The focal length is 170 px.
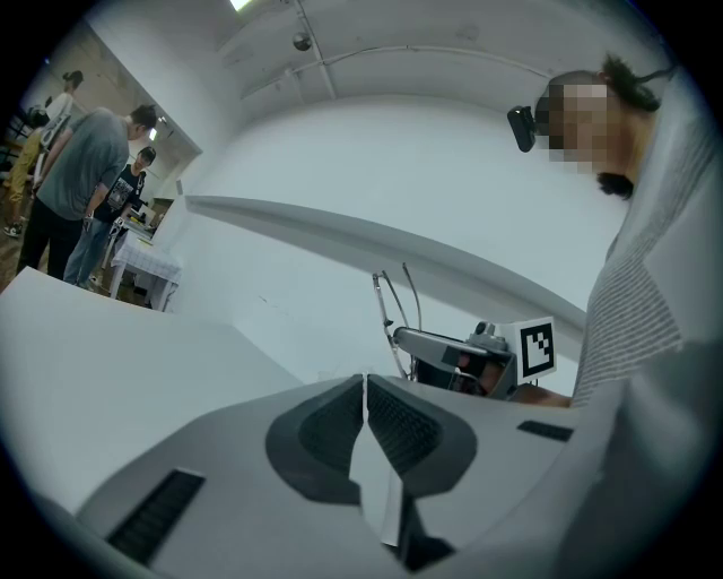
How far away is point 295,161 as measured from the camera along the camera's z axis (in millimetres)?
934

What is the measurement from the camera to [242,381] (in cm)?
46.6

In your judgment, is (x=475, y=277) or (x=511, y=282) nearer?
(x=511, y=282)

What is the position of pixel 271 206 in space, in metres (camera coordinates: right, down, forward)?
(-0.549, -0.506, 0.907)

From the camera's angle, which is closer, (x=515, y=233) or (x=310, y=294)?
(x=515, y=233)

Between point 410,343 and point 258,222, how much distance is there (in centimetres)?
130.1

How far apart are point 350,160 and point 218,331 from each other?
1.13 m

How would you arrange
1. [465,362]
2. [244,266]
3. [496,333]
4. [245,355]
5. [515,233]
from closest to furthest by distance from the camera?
[465,362] < [496,333] < [515,233] < [245,355] < [244,266]

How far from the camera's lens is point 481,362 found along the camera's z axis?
0.15 meters

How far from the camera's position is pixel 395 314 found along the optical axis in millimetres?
689

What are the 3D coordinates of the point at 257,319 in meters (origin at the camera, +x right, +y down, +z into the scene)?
(-0.571, 0.165, 0.835)

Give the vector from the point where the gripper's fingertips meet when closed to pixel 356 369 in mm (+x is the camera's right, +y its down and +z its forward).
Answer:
(-31, 276, 552)

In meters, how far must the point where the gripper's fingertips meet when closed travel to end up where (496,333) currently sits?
0.18

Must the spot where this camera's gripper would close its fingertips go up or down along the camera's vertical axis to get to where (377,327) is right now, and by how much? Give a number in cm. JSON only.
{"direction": "down", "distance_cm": 10.4}

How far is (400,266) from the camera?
2.444 ft

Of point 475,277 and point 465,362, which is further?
point 475,277

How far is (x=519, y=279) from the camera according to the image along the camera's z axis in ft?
1.63

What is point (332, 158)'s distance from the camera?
2.777 ft

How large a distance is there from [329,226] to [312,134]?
3.054 ft

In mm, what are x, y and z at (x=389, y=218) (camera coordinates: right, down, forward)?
(107, -277, 637)

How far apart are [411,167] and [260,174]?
1049 millimetres

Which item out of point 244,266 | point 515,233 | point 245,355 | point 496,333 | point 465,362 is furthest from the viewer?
point 244,266

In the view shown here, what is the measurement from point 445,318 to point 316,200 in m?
0.79

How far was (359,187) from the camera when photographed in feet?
2.37

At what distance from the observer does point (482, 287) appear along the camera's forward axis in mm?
639

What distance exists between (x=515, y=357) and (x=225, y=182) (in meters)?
2.00

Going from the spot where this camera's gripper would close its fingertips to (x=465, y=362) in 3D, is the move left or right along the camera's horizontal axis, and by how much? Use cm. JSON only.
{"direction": "right", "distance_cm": 10.6}
